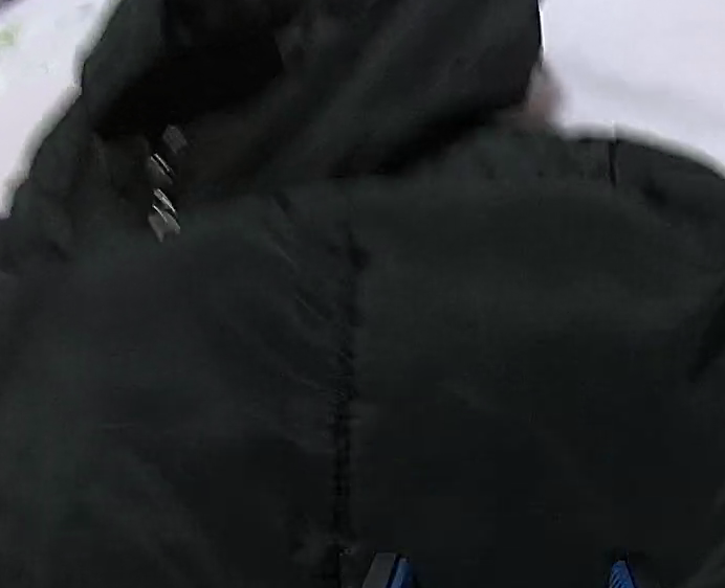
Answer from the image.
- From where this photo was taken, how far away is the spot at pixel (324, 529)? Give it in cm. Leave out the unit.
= 11.7
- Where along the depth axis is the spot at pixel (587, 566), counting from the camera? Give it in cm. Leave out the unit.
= 10.7
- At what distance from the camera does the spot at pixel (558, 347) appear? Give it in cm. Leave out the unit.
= 12.8
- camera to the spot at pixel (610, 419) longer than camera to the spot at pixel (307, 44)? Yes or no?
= no
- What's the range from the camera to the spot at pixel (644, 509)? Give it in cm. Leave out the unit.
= 10.9
